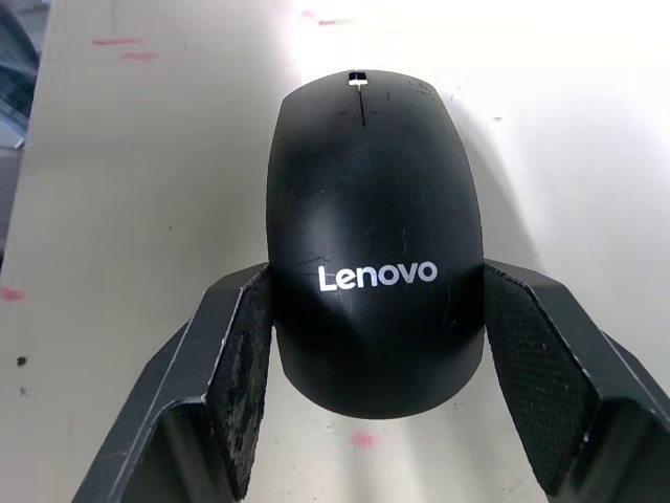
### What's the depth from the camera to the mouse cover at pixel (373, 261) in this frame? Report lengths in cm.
Around 8.7 cm.

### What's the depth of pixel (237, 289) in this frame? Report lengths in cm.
Around 7.3 cm.

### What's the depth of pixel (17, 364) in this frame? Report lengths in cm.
Around 13.4 cm.

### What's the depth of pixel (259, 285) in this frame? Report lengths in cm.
Around 8.5 cm.

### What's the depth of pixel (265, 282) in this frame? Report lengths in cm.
Around 9.0 cm.

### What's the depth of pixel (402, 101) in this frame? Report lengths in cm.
Around 11.1 cm.

